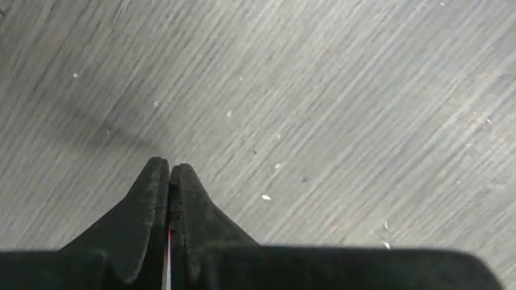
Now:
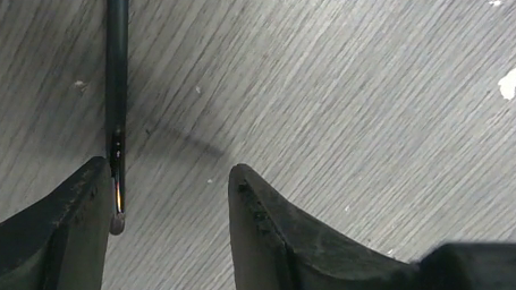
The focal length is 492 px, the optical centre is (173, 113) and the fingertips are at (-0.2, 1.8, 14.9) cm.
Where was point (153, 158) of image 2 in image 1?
[10, 44]
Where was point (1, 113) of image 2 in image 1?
out of view
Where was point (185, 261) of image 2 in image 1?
[54, 171]
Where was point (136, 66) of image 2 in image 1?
out of view
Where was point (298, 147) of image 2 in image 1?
[172, 39]
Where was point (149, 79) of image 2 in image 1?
out of view
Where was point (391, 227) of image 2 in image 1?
[277, 137]
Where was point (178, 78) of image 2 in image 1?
out of view
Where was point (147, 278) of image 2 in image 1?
[15, 190]
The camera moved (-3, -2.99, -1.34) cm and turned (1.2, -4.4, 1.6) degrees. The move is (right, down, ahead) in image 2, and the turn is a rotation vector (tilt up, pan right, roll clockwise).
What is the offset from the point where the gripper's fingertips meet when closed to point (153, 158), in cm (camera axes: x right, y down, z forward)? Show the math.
Match in image 1: (10, 44)
Lens distortion: small
Without the rotation = (10, 44) rotated by (-1.2, 4.4, -1.6) degrees = (50, 60)
Disparity in x = 50 − 153 = -103 px
Pixels from centre = 50 − 173 = -123 px
Depth = (focal length × move right − pixels from centre × move ahead) / disparity = (492 × (-3) − (-123) × (-1.34)) / (-103) = (-1476 − 164.82) / (-103) = -1640.82 / (-103) = 15.9 cm
Right of the camera = (x − centre x) × depth / focal length = (153 − 173) × 15.9 / 492 = -0.6 cm
Down from the camera = (y − centre y) × depth / focal length = (158 − 113) × 15.9 / 492 = 1.5 cm
Offset = (right, down, depth) − fingertips = (-0.6, 1.5, 15.9) − (-0.2, 1.8, 14.9) = (-0.4, -0.3, 1.0) cm
If I closed now, would that point be between the fingertips? maybe
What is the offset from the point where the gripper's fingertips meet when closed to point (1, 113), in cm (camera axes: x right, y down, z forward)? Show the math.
Match in image 1: out of view, so can't triangulate
Depth by eye ≈ 14.9 cm
Right of the camera = (x − centre x) × depth / focal length = (1 − 173) × 14.9 / 492 = -5.2 cm
Down from the camera = (y − centre y) × depth / focal length = (113 − 113) × 14.9 / 492 = 0.0 cm
Offset = (right, down, depth) − fingertips = (-5.2, 0.0, 14.9) − (-0.2, 1.8, 14.9) = (-5.0, -1.8, 0.0) cm
If I closed now, would that point be between the fingertips? maybe
